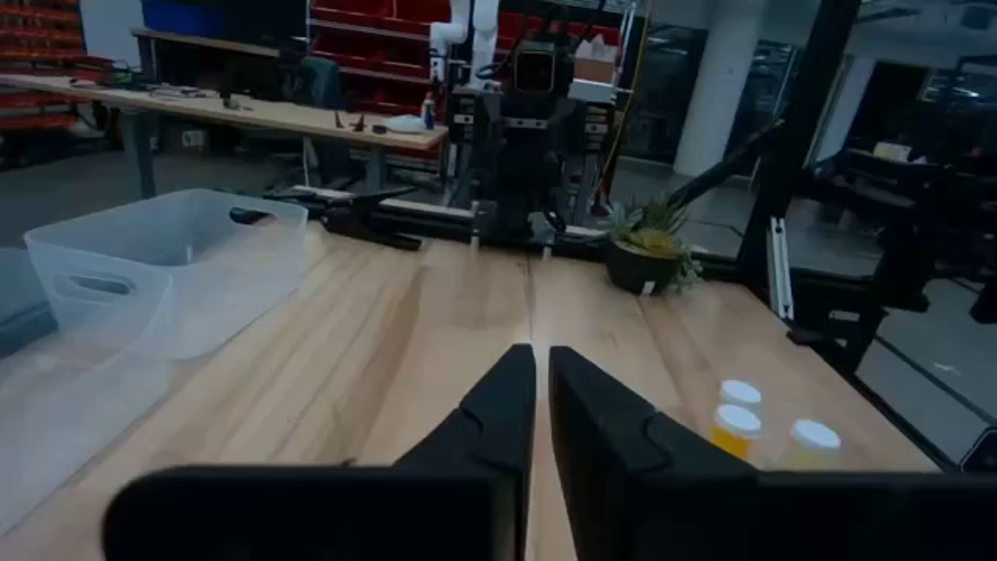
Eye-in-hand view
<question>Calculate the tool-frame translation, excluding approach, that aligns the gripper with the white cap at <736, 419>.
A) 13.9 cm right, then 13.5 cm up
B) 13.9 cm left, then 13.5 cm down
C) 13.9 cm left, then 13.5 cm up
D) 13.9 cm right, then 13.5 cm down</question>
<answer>D</answer>
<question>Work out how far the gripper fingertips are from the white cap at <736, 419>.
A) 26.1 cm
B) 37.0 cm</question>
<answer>A</answer>
